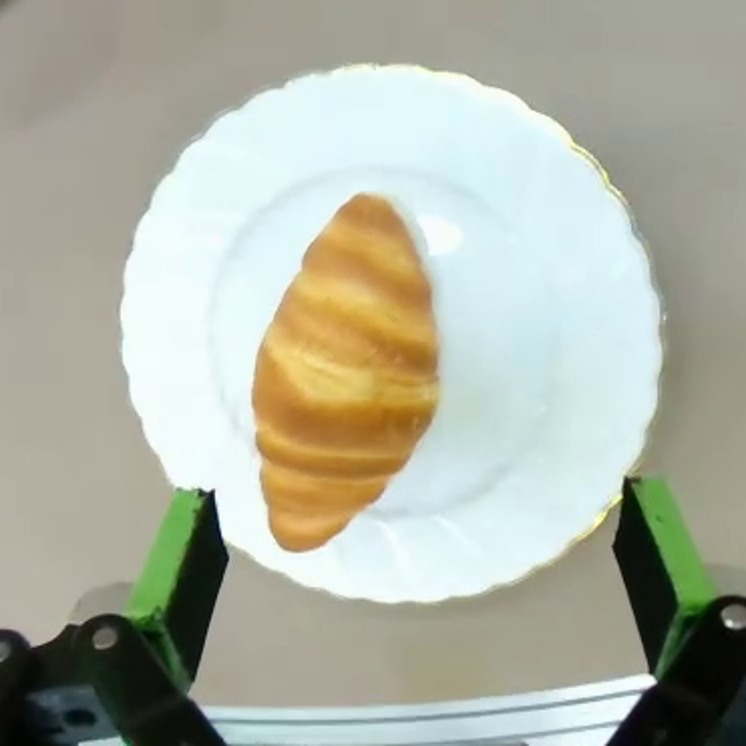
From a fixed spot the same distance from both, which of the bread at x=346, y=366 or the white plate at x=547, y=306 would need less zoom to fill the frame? The white plate
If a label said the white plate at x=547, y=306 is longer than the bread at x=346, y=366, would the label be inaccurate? No
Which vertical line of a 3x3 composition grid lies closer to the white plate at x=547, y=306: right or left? Right
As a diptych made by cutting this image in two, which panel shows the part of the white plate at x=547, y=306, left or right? Right
